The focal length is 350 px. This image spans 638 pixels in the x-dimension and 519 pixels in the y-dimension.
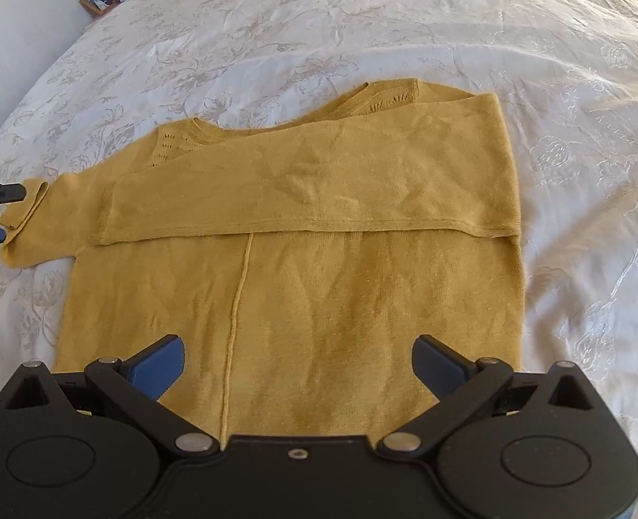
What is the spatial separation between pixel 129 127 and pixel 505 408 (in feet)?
1.61

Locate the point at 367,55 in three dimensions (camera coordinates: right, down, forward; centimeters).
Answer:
(5.8, -23.0, 34.7)

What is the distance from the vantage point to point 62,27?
3.722 feet

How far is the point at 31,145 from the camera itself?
19.91 inches

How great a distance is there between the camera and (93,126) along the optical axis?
44.0cm

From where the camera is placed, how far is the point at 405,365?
0.20m

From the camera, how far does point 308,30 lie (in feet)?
1.36

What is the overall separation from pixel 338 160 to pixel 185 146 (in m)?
0.18

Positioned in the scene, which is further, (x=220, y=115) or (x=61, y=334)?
(x=220, y=115)

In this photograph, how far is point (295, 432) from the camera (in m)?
0.19

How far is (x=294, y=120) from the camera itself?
13.03 inches

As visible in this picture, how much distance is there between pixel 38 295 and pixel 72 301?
0.254 feet

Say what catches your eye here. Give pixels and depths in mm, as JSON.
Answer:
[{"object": "white bedspread", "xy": [390, 18], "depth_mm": 394}, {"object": "mustard yellow knit sweater", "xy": [296, 288], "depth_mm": 241}]

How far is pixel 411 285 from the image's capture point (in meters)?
0.22

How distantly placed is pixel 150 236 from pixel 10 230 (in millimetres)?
300

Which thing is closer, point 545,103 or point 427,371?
point 427,371

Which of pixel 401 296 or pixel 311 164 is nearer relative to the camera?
pixel 401 296

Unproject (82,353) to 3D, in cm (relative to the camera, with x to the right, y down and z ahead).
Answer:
(-21.3, 8.6, 25.8)
